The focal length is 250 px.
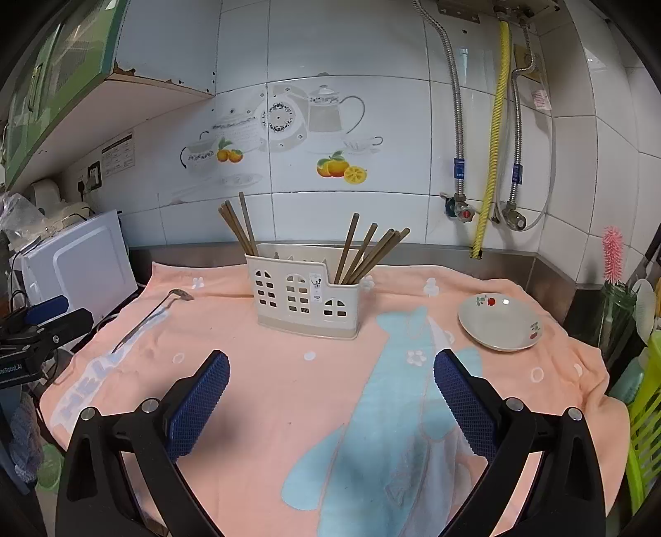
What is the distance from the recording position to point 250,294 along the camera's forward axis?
1.828 ft

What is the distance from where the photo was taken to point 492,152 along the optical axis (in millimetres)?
374

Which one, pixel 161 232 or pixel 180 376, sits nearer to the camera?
pixel 180 376

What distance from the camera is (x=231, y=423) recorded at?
27.9 cm

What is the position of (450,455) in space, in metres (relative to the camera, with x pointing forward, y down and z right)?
(0.223, 0.207, 0.143)

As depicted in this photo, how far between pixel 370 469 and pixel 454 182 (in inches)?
20.53

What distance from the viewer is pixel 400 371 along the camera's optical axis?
1.188ft

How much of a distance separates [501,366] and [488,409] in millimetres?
372

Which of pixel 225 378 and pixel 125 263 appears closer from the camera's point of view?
pixel 225 378

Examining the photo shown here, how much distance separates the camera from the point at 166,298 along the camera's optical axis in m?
0.495

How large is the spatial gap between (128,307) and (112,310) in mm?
89

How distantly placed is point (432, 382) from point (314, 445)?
0.193m

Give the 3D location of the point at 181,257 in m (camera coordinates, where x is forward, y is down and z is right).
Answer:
(0.581, -0.060, -0.386)

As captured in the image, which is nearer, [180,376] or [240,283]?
[180,376]

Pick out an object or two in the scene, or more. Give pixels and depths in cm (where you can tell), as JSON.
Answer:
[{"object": "tiled wall", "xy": [475, 148], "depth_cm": 41.2}, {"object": "white microwave", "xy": [79, 264]}, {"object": "small white dish", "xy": [500, 322], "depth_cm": 42.6}, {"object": "metal spoon", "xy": [147, 316], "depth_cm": 45.7}, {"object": "cream utensil holder", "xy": [306, 300], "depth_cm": 41.4}]

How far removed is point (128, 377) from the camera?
318 millimetres

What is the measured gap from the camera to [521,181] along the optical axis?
38.2cm

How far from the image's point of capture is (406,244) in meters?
0.525
